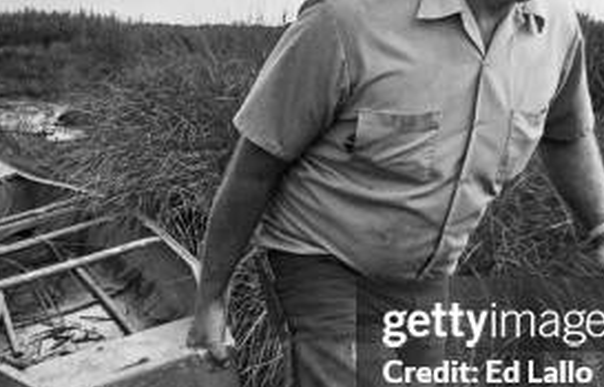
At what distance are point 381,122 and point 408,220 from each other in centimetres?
26

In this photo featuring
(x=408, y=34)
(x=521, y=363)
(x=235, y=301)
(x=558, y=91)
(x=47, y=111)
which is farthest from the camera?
(x=47, y=111)

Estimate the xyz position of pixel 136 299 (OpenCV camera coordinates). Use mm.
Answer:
(-874, 558, 4473)

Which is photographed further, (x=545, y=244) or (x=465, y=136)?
(x=545, y=244)

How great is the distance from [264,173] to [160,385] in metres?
1.11

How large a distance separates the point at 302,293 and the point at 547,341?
1.42 meters

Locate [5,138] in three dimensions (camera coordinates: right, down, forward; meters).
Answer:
(-2.48, -0.46, 7.05)

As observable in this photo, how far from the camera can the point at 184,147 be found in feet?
16.3

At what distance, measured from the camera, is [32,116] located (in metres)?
9.12

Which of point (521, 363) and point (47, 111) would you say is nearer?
point (521, 363)

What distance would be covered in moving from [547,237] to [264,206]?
1.97 m

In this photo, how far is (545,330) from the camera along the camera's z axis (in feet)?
11.0

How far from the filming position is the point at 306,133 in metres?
2.03

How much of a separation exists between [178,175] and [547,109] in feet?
8.51

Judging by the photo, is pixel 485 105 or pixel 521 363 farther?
pixel 521 363

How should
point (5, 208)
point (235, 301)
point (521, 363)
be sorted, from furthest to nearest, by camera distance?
1. point (5, 208)
2. point (235, 301)
3. point (521, 363)

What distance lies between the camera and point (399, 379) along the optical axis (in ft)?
7.39

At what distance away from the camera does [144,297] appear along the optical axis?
440 cm

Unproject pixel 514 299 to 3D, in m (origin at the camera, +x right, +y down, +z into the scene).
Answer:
(0.83, 0.42, 3.46)

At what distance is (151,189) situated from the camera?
464 centimetres

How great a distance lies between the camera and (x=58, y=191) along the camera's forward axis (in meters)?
5.37

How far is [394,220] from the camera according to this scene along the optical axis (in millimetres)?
2127

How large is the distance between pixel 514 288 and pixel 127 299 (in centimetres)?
208
